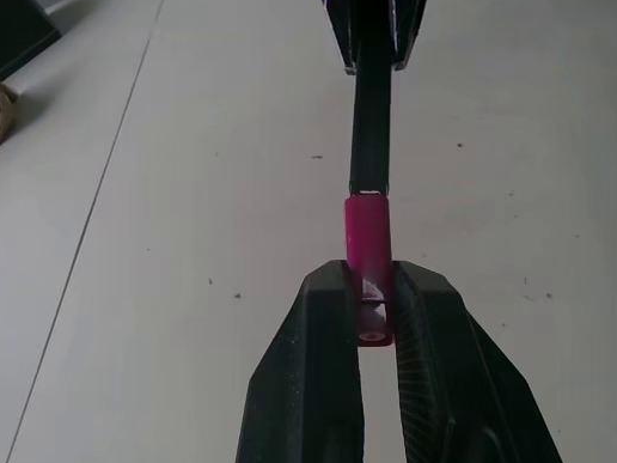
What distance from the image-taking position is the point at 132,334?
0.202m

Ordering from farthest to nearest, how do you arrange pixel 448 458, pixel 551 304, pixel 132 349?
pixel 132 349 → pixel 551 304 → pixel 448 458

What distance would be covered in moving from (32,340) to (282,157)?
0.485 ft

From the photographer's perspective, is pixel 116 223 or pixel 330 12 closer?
pixel 330 12

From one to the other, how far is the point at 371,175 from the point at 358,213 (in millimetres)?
10

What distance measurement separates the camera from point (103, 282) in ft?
0.751

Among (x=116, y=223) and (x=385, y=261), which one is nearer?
(x=385, y=261)

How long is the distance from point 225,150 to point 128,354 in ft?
0.364

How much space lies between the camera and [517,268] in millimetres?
152

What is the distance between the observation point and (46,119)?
373mm

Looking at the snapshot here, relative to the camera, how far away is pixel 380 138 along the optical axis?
108mm

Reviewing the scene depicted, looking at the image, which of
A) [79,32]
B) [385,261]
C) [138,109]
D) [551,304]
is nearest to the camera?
[385,261]

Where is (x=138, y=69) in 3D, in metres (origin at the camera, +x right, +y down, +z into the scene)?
(-0.128, -0.122, 0.360)

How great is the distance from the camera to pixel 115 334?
0.206 metres

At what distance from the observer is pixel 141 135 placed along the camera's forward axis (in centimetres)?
29.7

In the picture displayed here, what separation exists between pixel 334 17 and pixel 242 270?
11.3 cm

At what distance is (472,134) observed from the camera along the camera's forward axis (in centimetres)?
18.9

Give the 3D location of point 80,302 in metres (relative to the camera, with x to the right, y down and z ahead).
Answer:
(-0.109, 0.034, 0.228)

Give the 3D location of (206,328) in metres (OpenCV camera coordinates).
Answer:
(-0.040, 0.038, 0.187)

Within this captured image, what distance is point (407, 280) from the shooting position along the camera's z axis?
8.6 cm

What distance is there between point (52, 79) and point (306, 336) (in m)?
0.441

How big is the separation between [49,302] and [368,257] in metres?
0.202

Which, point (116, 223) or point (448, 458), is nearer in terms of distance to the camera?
point (448, 458)
